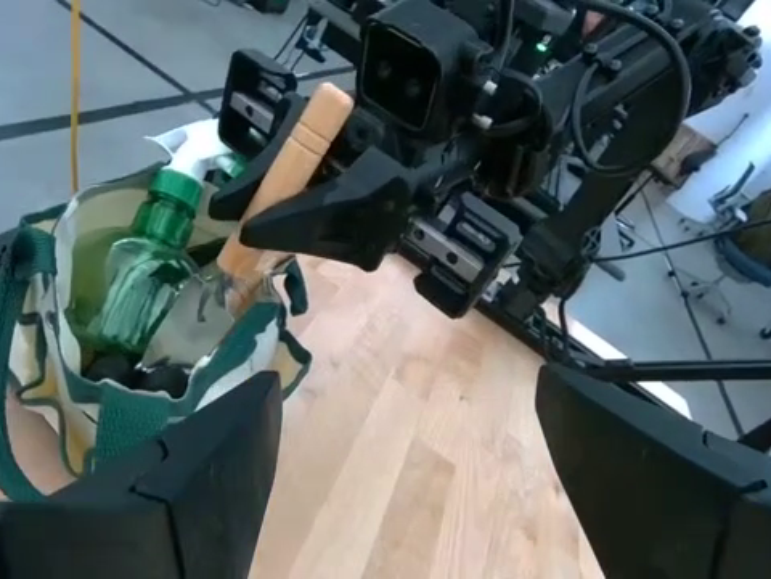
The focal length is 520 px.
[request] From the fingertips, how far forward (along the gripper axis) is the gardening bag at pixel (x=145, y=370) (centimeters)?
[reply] roughly 12.8 centimeters
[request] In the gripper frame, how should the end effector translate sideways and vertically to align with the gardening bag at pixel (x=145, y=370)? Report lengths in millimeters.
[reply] left by 114 millimeters; down by 65 millimeters
